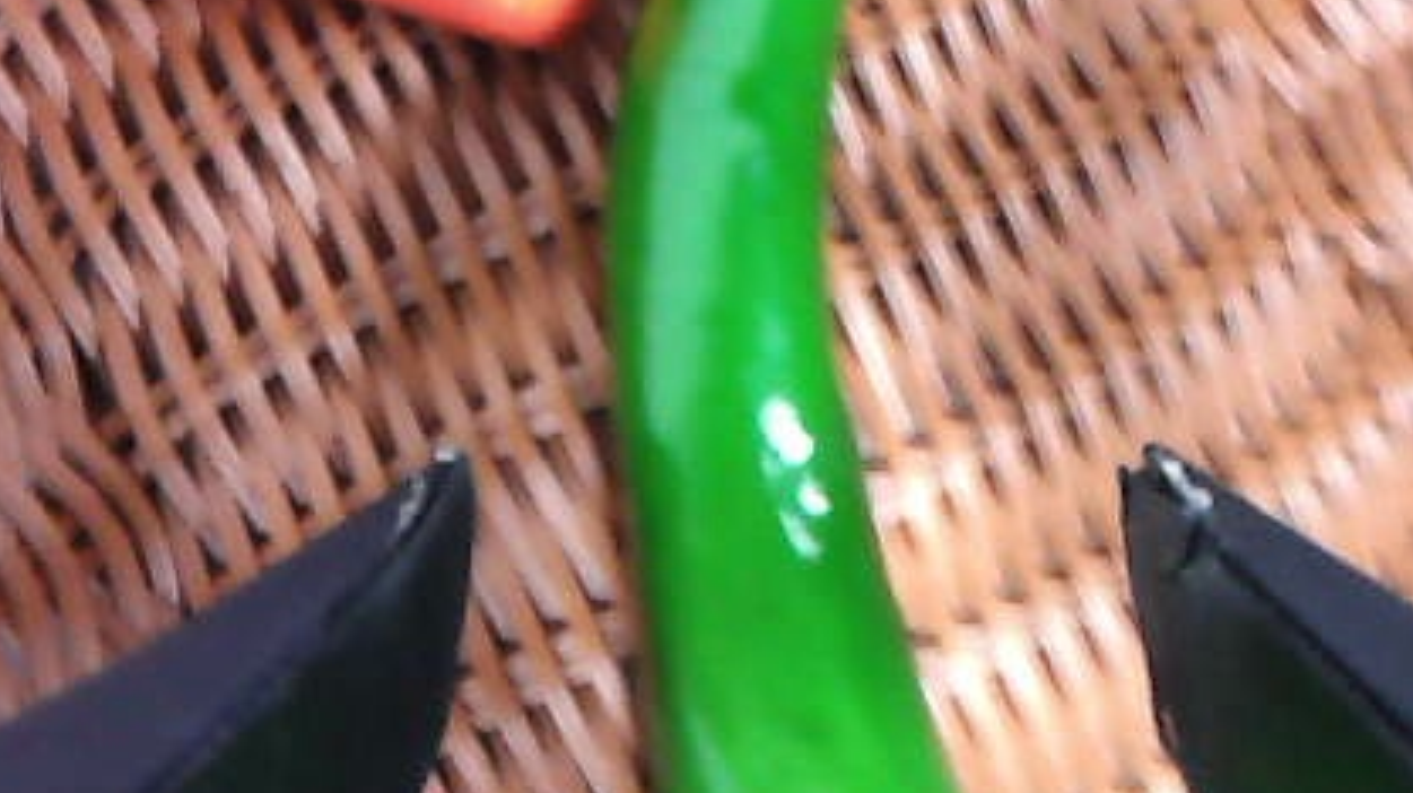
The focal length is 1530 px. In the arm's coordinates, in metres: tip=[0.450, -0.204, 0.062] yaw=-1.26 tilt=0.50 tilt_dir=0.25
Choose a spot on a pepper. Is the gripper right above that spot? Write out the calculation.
Pepper: pixel (770, 428)
Spot straight below the gripper: (801, 498)
Offset right in the image ≈ -0.002 m
Offset up in the image ≈ 0.006 m
Image right, in the arm's axes = (cos(yaw), sin(yaw)) = (cos(-1.26), sin(-1.26)) = (0.306, -0.952)
Image up, in the arm's axes = (-sin(yaw), cos(yaw)) = (0.952, 0.306)
Move = offset right × image right + offset up × image up = -0.002 × (0.306, -0.952) + 0.006 × (0.952, 0.306) = (0.005, 0.004) m
New position = tip + move = (0.450, -0.204) + (0.005, 0.004) = (0.455, -0.200) m
Length of the move = √(0.005² + 0.004²) = 0.006 m
Lined up (within 0.02 m)? 0.006 < 0.02, so yes
